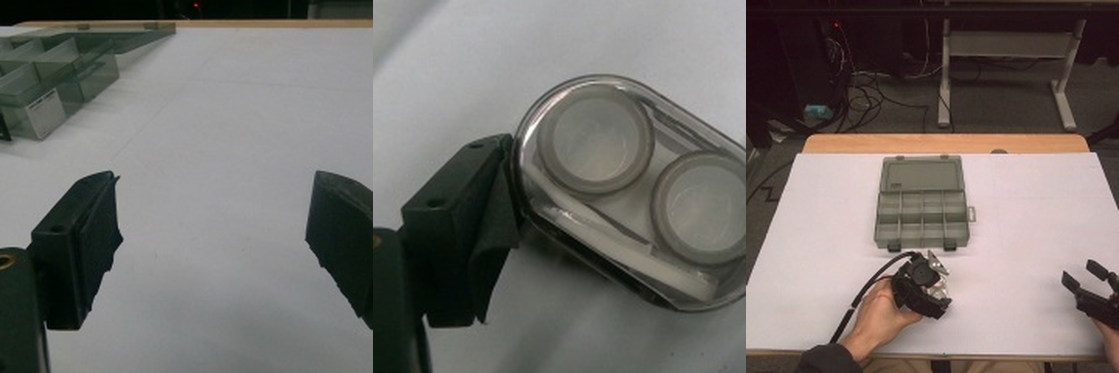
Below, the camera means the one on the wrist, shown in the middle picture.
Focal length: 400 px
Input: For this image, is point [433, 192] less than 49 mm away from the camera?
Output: no
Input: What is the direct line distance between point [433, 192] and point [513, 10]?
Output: 69 mm
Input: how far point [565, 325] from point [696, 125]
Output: 59 mm
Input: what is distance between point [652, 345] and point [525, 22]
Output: 94 mm
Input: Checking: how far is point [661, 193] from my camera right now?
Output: 87 mm
